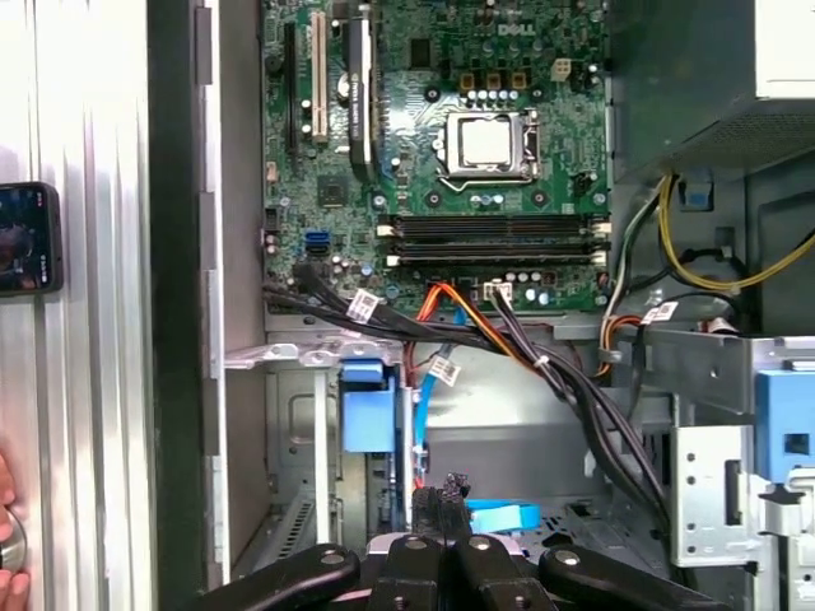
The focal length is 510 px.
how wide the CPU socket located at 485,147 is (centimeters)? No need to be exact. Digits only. 5
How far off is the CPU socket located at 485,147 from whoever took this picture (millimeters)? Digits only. 352
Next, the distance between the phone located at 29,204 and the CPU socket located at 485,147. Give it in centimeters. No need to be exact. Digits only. 33
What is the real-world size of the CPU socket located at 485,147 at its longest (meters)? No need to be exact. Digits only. 0.07
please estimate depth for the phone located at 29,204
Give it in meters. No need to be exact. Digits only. 0.35
